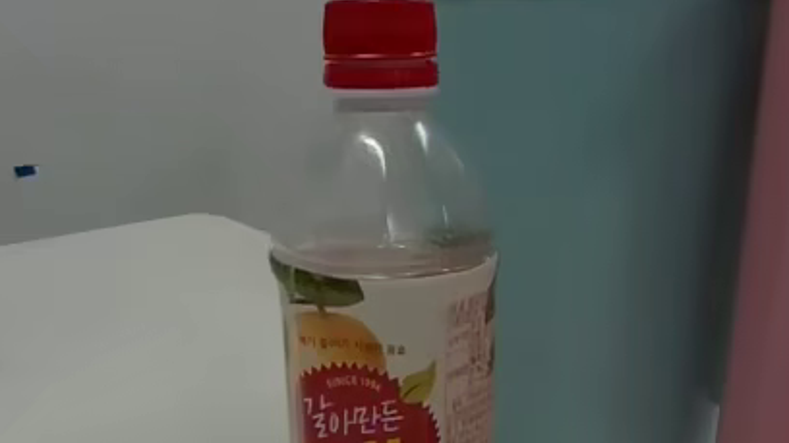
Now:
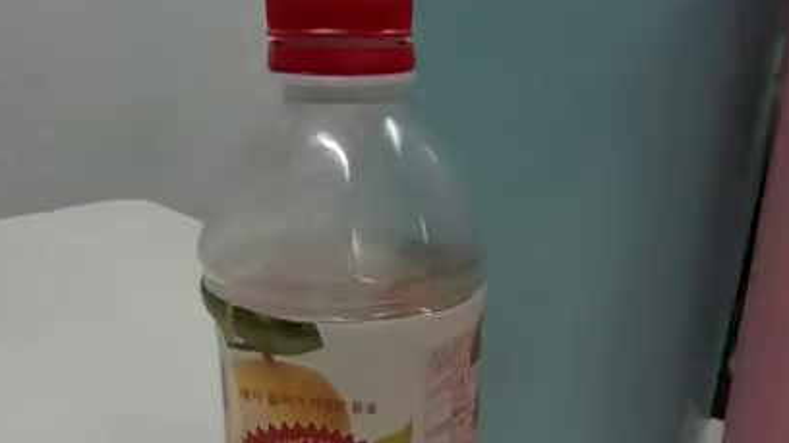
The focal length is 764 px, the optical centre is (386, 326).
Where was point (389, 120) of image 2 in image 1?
[419, 125]
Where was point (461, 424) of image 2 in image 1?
[477, 371]
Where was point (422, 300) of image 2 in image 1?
[443, 263]
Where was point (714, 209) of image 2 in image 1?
[711, 204]
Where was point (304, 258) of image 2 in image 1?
[350, 230]
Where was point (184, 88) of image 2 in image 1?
[248, 110]
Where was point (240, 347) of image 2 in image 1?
[300, 301]
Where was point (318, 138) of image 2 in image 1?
[361, 137]
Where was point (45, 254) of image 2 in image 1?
[122, 260]
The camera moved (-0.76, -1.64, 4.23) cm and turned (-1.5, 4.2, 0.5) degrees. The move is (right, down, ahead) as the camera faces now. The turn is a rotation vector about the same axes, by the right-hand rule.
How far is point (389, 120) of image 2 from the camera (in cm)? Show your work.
In image 1: (419, 125)
Lens distortion: small
Without the rotation = (419, 125) rotated by (1.5, -4.2, -0.5) degrees = (361, 103)
Shift in x = 361 - 389 = -28 px
Pixels from centre = 361 - 386 = -25 px
Depth = (focal length · move right - pixels from centre · move ahead) / shift = (764 · (-0.76) - (-25) · 4.23) / (-28) = (-580.64 - (-105.75)) / (-28) = -474.89 / (-28) = 17.0 cm
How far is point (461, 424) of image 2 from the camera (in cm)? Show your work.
In image 1: (477, 371)
Lens distortion: small
Without the rotation = (477, 371) rotated by (1.5, -4.2, -0.5) degrees = (421, 350)
Shift in y = 350 - 424 = -74 px
Pixels from centre = 350 - 326 = 24 px
Depth = (focal length · move down - pixels from centre · move ahead) / shift = (764 · (-1.64) - 24 · 4.23) / (-74) = (-1252.96 - 101.52) / (-74) = -1354.48 / (-74) = 18.3 cm
